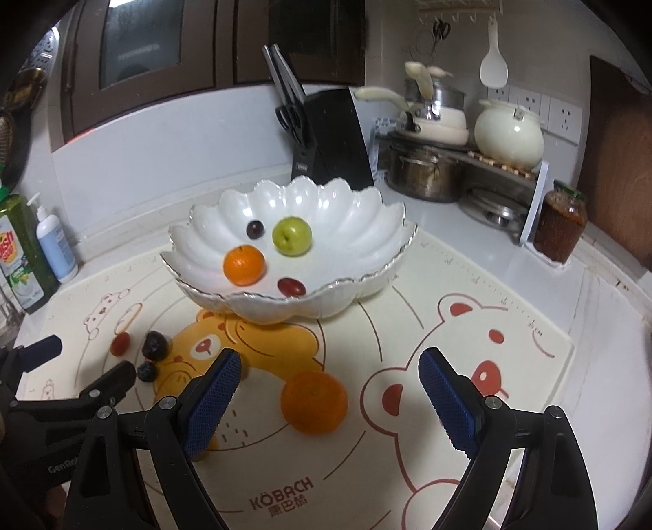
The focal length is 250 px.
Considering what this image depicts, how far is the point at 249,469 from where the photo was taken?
0.13 metres

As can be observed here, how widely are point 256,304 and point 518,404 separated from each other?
9.41 inches

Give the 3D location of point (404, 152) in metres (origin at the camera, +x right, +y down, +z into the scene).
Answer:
(0.164, -0.281, 0.484)

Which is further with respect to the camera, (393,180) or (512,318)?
(393,180)

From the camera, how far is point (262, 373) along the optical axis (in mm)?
196

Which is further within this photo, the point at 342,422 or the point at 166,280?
the point at 166,280

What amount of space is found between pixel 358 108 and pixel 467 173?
1.041 feet

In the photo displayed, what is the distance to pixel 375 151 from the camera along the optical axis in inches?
21.57

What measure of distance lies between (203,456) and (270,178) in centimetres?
51.1

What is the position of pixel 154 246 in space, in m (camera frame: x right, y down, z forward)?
(-0.309, -0.060, 0.363)

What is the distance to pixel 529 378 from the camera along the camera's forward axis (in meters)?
0.17

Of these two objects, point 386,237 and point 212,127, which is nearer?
point 386,237

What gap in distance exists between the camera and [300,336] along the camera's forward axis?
22.8cm

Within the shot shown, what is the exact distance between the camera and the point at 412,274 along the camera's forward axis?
0.30 meters

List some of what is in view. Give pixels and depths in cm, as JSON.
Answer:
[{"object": "scalloped bowl", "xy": [367, 228], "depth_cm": 33.8}, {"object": "red grape", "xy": [292, 286], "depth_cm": 24.7}, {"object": "loose orange", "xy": [313, 401], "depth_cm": 14.6}]

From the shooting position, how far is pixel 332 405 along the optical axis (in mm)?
145

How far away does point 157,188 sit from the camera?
0.38 metres

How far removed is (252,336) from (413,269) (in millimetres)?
212
